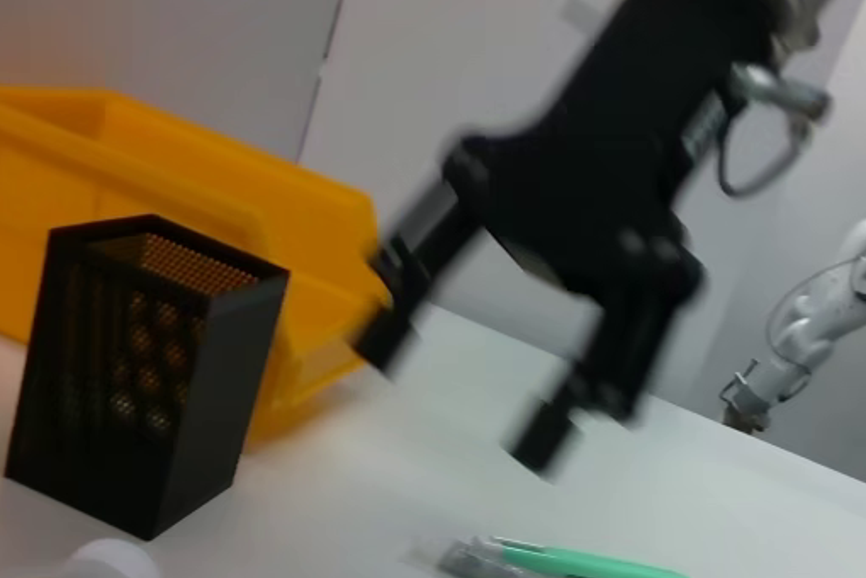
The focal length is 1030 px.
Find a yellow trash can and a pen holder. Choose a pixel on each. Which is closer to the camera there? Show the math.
Yellow trash can: at (46, 157), depth ~ 51.6 cm
Pen holder: at (155, 318), depth ~ 39.8 cm
Compare the depths: 39.8 < 51.6
Closer to the camera: pen holder
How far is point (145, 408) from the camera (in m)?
0.411
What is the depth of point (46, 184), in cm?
52.1
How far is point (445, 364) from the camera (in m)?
0.769
